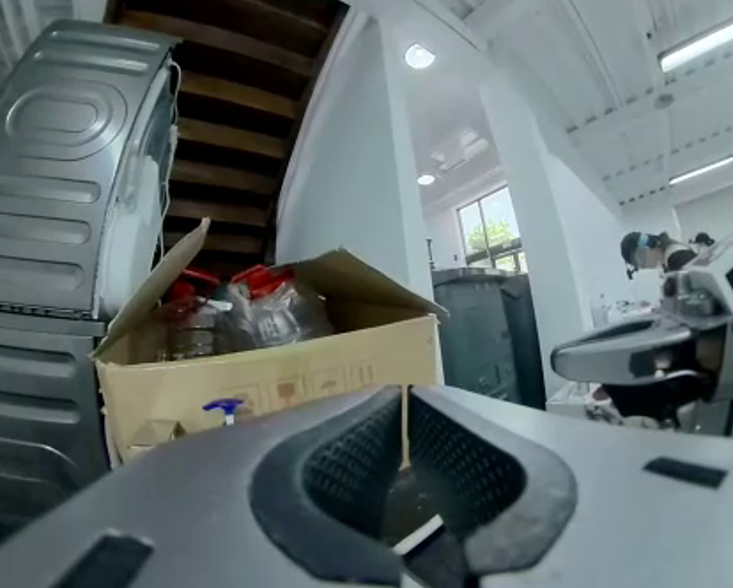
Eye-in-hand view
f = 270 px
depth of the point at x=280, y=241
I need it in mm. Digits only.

2207

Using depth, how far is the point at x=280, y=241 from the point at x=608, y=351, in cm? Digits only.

230.2

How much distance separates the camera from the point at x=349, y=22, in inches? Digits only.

39.3

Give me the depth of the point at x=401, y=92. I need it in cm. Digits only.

92.4

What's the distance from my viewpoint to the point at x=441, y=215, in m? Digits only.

3.838

